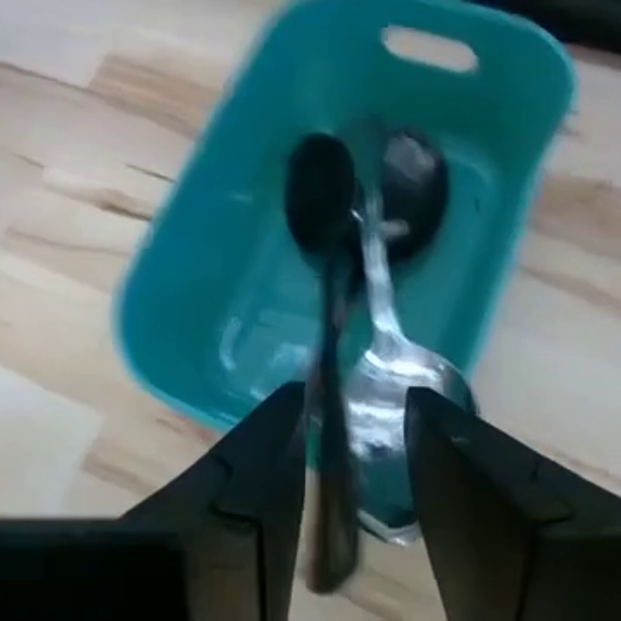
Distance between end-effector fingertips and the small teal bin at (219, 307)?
Around 0.106 metres
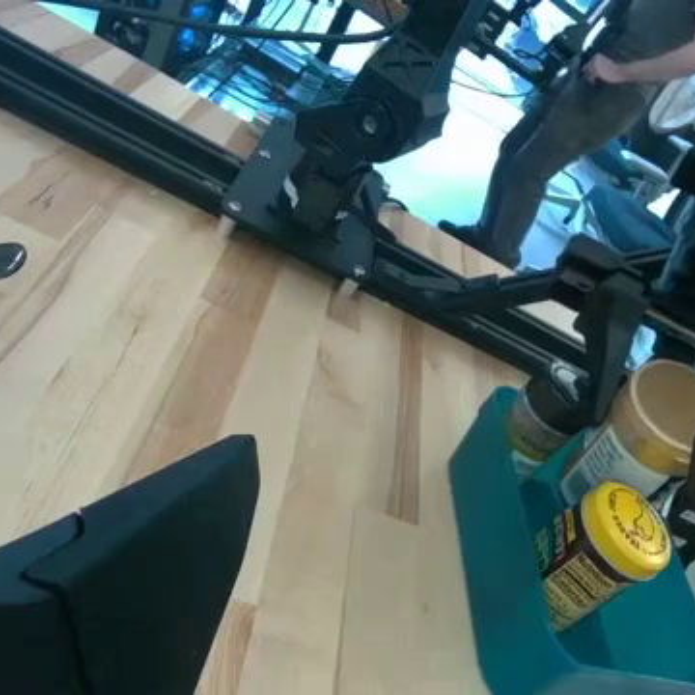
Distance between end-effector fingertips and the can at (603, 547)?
Around 0.221 metres
